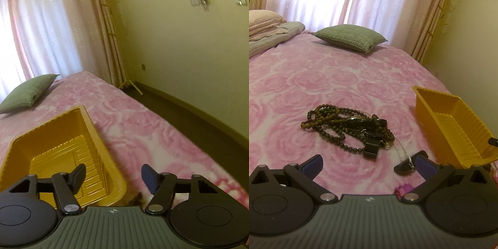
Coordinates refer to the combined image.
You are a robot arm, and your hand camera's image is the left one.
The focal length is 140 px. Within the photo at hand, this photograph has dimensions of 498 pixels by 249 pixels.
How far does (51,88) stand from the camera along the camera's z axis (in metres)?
0.942

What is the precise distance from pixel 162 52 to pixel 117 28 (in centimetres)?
82.5

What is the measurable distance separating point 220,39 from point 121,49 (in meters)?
1.356

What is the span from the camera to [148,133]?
0.280 m

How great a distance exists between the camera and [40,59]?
1.391 meters

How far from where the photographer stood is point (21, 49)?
1.206m

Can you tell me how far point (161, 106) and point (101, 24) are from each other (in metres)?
1.279

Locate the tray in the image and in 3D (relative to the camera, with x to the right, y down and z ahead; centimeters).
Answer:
(52, 130), at (-16.1, 1.2, 29.4)

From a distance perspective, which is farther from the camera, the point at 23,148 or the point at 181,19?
the point at 181,19

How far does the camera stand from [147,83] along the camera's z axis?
1879 millimetres

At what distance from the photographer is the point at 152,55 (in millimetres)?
1485

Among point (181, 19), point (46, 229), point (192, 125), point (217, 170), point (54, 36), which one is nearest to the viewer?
point (46, 229)

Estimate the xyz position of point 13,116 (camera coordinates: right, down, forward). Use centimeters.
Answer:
(-68.1, -5.9, 69.3)

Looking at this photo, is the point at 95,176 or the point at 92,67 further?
the point at 92,67

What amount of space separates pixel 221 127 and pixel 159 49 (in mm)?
960

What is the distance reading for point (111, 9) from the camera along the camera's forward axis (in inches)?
55.81

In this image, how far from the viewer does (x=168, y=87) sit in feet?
4.934

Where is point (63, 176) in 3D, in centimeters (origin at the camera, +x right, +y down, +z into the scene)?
(-4.0, 3.4, 8.2)
